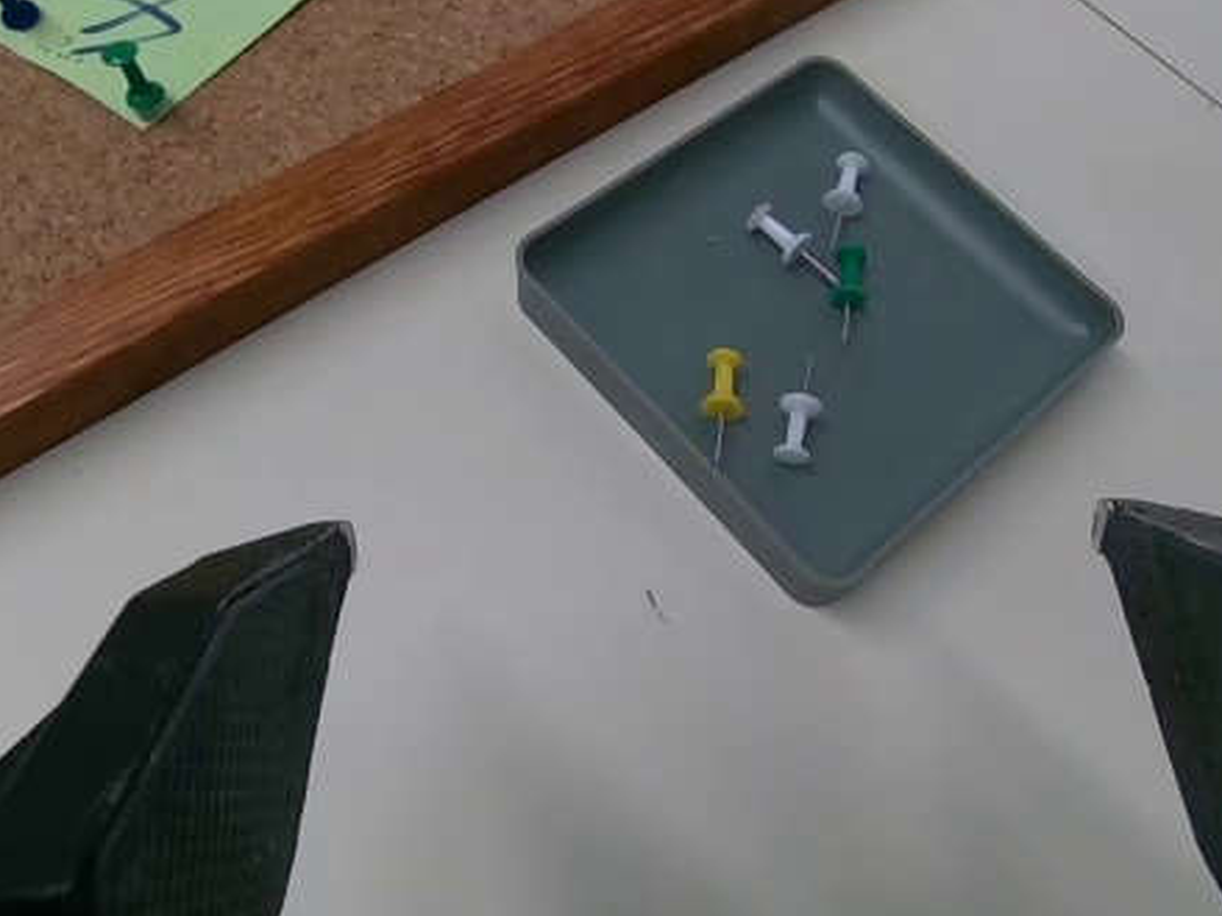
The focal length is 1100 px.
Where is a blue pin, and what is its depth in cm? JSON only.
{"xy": [18, 15], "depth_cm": 21.7}
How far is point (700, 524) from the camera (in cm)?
20.4
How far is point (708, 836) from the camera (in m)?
0.180
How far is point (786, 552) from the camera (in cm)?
19.6
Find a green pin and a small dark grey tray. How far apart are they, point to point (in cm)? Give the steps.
Green pin: at (123, 57), depth ~ 20.0 cm
Small dark grey tray: at (978, 329), depth ~ 22.4 cm
Difference across the image ~ 17.1 cm
Depth difference = 22.4 - 20.0 = 2.4 cm
Straight-line distance = sqrt(difference across the image**2 + depth difference**2) = sqrt(17.1**2 + 2.4**2) = 17.3 cm
